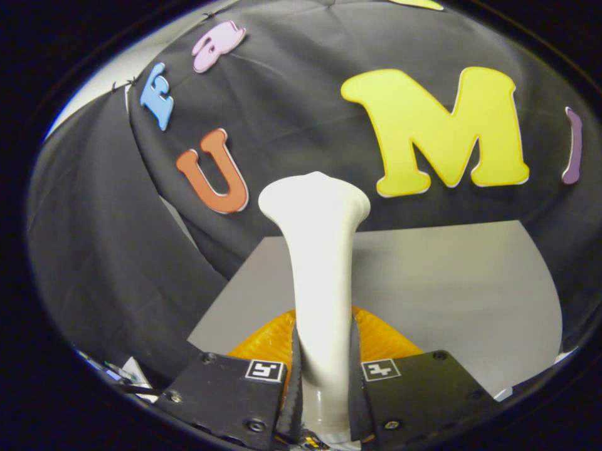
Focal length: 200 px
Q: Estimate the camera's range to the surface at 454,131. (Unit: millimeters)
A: about 242 millimeters
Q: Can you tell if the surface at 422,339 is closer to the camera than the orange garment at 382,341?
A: no
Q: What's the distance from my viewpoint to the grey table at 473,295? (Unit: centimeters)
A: about 13.9 centimeters
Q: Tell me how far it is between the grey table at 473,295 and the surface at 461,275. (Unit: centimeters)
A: about 3.4 centimeters
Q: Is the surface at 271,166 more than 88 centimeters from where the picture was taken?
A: no
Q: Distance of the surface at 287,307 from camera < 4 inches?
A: no
